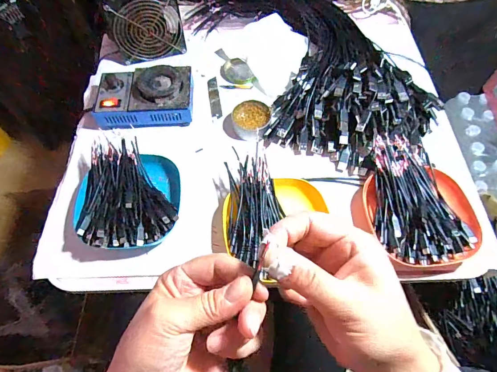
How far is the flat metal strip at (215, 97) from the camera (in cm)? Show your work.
Edges: (211, 78), (217, 118)
Actual size ≈ 7.1 cm
Apparent size = √((217 - 211)² + (118 - 78)²) = 40 px
Focal length ≈ 340 px
Depth = focal length × actual size / apparent size = 340 × 7.1 / 40 = 60.4 cm
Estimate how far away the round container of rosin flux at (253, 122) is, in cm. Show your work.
Edges: (251, 99), (251, 141)
Actual size ≈ 6.7 cm
Apparent size = 141 - 99 = 42 px
Depth = focal length × actual size / apparent size = 340 × 6.7 / 42 = 54.2 cm
